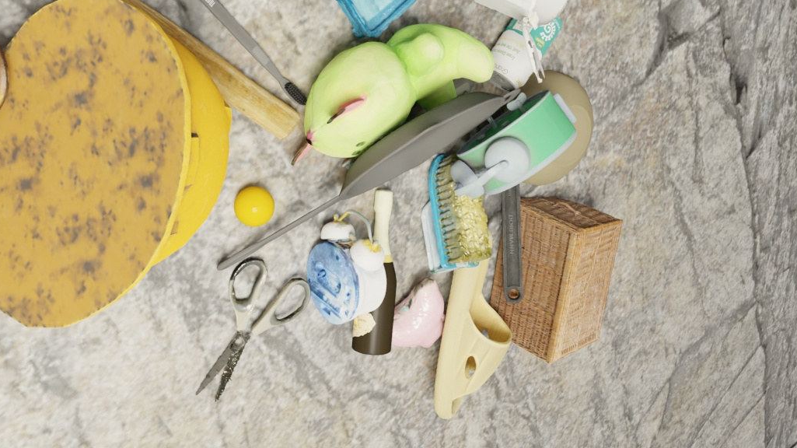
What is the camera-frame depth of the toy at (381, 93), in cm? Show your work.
Edge pixels: (293, 160), (487, 47)
True size across the view ~ 22.4 cm
Size in the image = sqrt((487 - 293)**2 + (160 - 47)**2) = 225 px
Focal length ~ 710 px
Depth = focal length * true size / size in the image = 710 * 22.4 / 225 = 70.7 cm
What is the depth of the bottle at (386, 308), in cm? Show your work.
Edge pixels: (392, 191), (368, 355)
True size across the view ~ 18.8 cm
Size in the image = sqrt((392 - 368)**2 + (355 - 191)**2) = 166 px
Depth = focal length * true size / size in the image = 710 * 18.8 / 166 = 80.4 cm
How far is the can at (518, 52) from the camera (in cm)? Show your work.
Edge pixels: (557, 17), (510, 90)
True size across the view ~ 10.2 cm
Size in the image = sqrt((557 - 510)**2 + (90 - 17)**2) = 87 px
Depth = focal length * true size / size in the image = 710 * 10.2 / 87 = 83.2 cm
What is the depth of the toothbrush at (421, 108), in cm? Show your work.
Edge pixels: (341, 165), (474, 82)
True size across the view ~ 17.5 cm
Size in the image = sqrt((474 - 341)**2 + (165 - 82)**2) = 157 px
Depth = focal length * true size / size in the image = 710 * 17.5 / 157 = 79.1 cm
